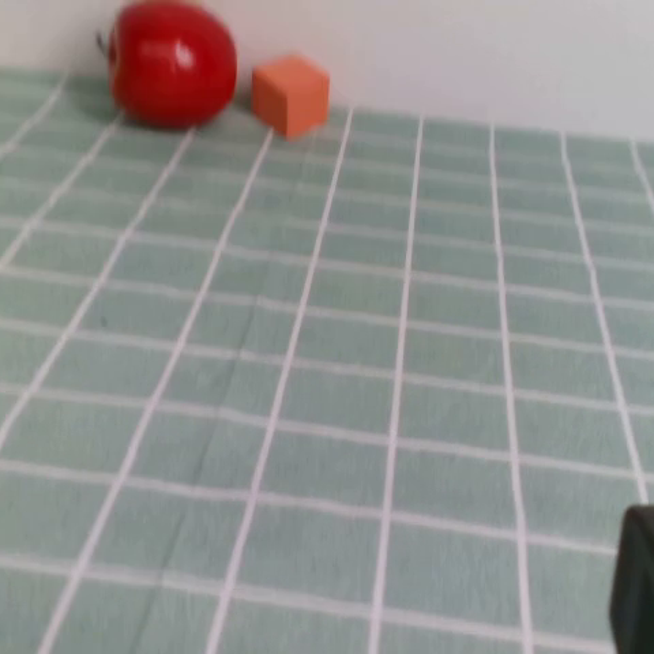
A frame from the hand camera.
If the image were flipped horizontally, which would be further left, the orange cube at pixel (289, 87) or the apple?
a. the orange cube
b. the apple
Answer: a
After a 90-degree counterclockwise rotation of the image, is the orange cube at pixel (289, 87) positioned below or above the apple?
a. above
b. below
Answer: a
